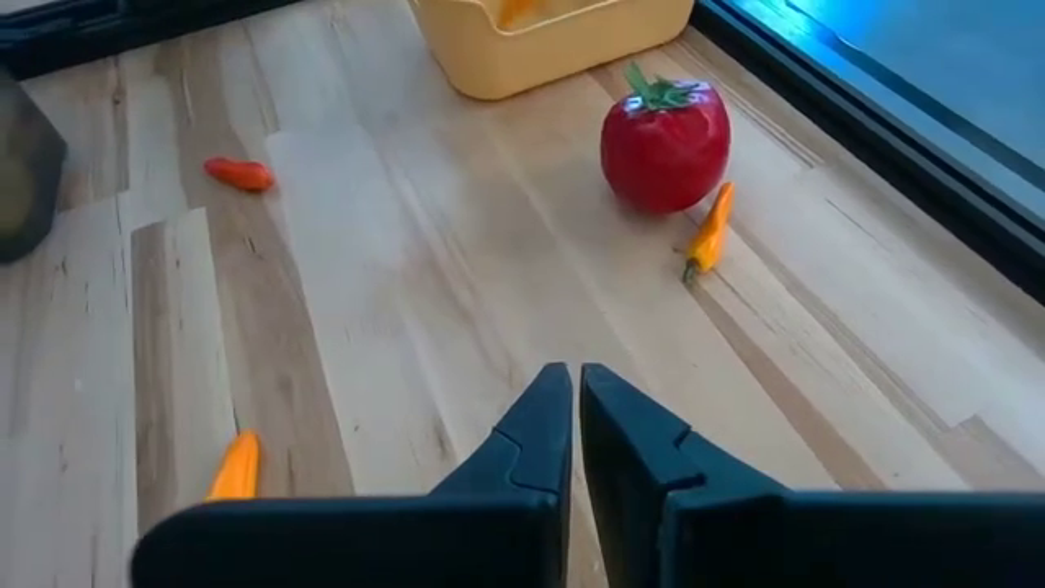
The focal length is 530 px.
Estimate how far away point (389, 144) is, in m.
0.343
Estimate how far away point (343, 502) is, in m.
0.035
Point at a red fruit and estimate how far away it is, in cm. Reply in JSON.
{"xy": [665, 146], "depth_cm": 24.8}
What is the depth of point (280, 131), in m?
0.359
